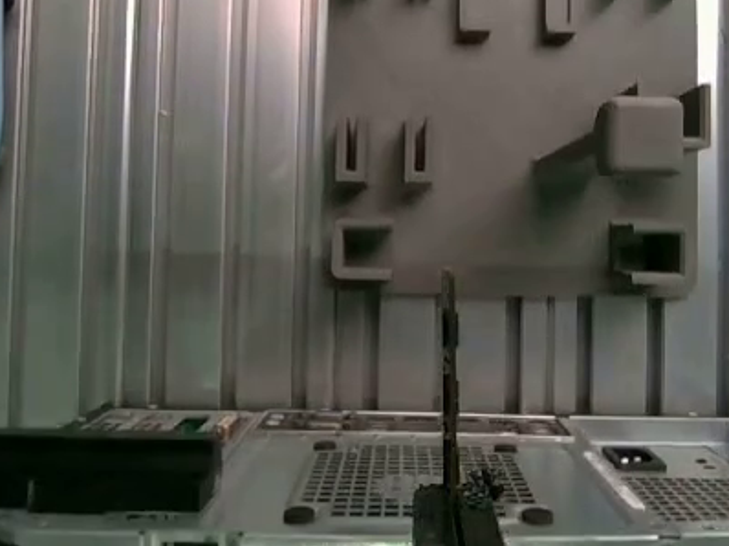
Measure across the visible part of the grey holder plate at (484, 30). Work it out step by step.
True size: about 20.2 cm
Edge pixels: (325, 101), (707, 101)
Size in the image = 707 - 325 = 382 px
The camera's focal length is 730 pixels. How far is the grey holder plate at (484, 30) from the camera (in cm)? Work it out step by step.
Depth = focal length * true size / size in the image = 730 * 20.2 / 382 = 38.6 cm
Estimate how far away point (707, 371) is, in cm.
40.6
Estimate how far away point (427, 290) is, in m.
0.40
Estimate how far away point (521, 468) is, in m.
0.30
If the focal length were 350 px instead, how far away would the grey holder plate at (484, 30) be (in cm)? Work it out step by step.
Depth = focal length * true size / size in the image = 350 * 20.2 / 382 = 18.5 cm
